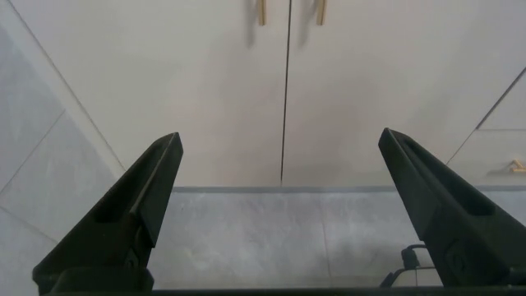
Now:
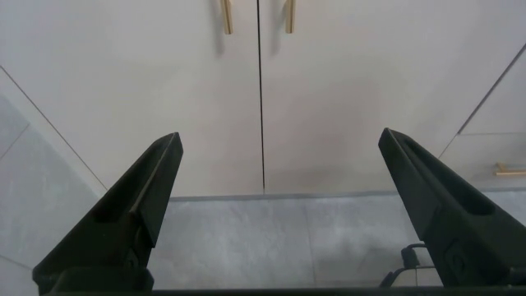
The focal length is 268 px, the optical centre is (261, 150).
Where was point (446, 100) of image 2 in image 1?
[466, 96]
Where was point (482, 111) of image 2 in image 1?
[500, 107]
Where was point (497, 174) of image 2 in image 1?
[514, 171]
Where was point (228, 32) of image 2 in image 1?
[262, 23]
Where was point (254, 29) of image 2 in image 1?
[285, 21]
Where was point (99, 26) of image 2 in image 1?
[140, 16]
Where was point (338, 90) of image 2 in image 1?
[360, 82]
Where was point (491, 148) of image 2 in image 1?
[509, 146]
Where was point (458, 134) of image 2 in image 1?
[476, 129]
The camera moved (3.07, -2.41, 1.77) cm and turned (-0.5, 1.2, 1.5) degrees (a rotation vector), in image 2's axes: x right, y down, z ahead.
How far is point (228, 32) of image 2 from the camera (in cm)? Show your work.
In image 1: (262, 23)
Lens distortion: small
With the camera's turn undone = (262, 23) rotated by (0.5, -1.2, -1.5) degrees = (253, 20)
Parallax in x = 253 - 228 = 25 px
Pixels from centre = 253 - 261 = -8 px
Depth = (focal length * move right - pixels from centre * move ahead) / parallax = (268 * 3.07 - (-8) * 1.77) / 25 = (822.76 - (-14.16)) / 25 = 836.92 / 25 = 33.5 cm
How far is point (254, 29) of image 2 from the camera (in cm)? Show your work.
In image 1: (285, 21)
Lens distortion: small
With the camera's turn undone = (285, 21) rotated by (0.5, -1.2, -1.5) degrees = (276, 18)
Parallax in x = 276 - 254 = 22 px
Pixels from centre = 276 - 261 = 15 px
Depth = (focal length * move right - pixels from centre * move ahead) / parallax = (268 * 3.07 - 15 * 1.77) / 22 = (822.76 - 26.55) / 22 = 796.21 / 22 = 36.2 cm
